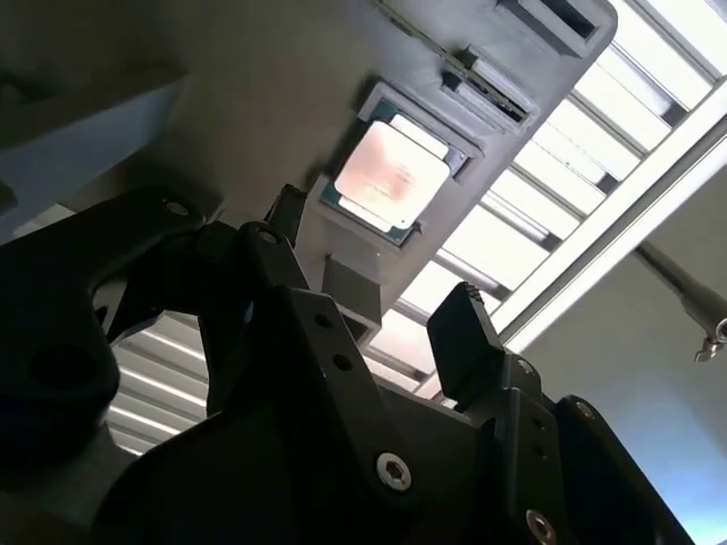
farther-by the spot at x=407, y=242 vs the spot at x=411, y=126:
31 mm
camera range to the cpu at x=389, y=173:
201 mm
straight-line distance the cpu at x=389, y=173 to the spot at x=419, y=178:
14 mm
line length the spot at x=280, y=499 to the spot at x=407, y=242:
172 mm
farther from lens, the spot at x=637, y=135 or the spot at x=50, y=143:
the spot at x=637, y=135
